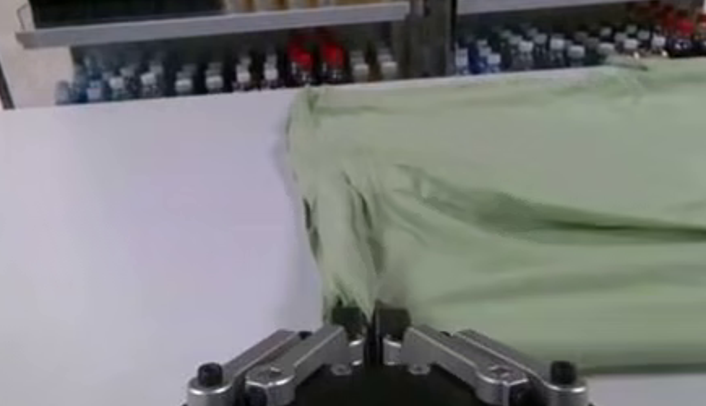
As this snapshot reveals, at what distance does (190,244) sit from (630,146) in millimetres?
296

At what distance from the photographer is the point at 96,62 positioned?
4.793 feet

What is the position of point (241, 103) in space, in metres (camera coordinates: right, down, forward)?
(-0.100, -0.089, 0.471)

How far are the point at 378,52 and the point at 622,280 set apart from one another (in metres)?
1.227

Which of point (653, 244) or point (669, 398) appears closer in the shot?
point (669, 398)

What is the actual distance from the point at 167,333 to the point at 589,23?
1.618 meters

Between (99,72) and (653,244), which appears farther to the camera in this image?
(99,72)

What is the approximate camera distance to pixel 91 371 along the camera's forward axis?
8.34 inches

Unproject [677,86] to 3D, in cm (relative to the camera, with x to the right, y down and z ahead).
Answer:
(28.2, -10.1, 46.9)

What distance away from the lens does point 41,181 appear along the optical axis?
35.4cm

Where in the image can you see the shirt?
(596, 223)

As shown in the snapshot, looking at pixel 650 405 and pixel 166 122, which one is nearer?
pixel 650 405

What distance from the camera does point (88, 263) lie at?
274 millimetres

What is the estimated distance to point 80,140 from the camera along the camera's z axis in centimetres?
41.2

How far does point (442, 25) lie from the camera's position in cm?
118.0

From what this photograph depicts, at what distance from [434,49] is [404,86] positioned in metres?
0.775

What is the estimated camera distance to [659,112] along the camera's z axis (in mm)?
422

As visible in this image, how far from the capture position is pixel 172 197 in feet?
1.080
